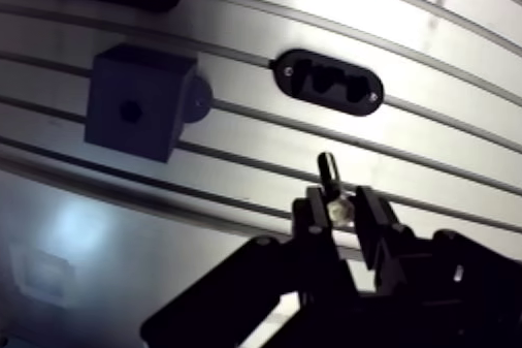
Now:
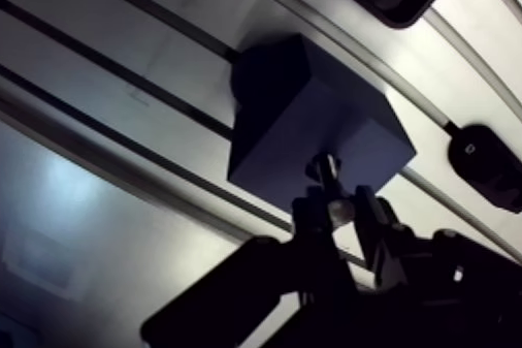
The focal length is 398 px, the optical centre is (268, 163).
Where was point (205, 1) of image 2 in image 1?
[67, 47]
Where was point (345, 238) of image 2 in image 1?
[239, 189]
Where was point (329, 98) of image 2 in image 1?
[110, 66]
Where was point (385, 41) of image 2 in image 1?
[177, 24]
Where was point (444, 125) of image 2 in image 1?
[266, 64]
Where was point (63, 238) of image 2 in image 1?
[46, 247]
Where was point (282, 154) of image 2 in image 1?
[103, 112]
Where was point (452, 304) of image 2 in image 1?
on the gripper
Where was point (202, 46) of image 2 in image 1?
[76, 75]
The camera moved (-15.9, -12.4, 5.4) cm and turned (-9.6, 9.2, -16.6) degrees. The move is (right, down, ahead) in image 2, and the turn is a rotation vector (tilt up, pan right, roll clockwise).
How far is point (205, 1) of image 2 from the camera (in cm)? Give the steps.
In image 1: (67, 47)
Lens distortion: too large to triangulate
Depth ≈ 22.3 cm
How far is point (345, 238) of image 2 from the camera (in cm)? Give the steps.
In image 1: (239, 189)
Lens distortion: small
Without the rotation = (239, 189) rotated by (9.6, -9.2, 16.6) degrees = (177, 104)
Parallax in x = 177 - 345 = -168 px
Pixels from centre = 177 - 268 = -91 px
Depth = (focal length · move right - pixels from centre · move ahead) / parallax = (398 · (-15.9) - (-91) · 5.4) / (-168) = (-6328.2 - (-491.4)) / (-168) = -5836.8 / (-168) = 34.7 cm
